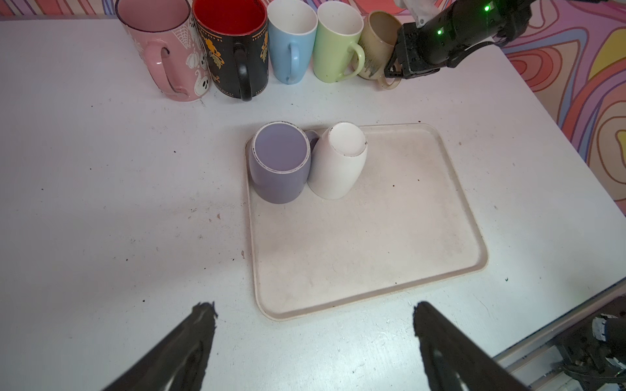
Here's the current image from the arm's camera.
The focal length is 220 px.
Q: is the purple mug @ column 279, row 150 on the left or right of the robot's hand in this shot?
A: left
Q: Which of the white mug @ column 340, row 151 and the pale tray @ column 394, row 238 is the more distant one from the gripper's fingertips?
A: the pale tray
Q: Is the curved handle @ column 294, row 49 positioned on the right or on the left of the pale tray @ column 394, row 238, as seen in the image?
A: left
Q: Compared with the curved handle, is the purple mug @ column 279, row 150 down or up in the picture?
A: down
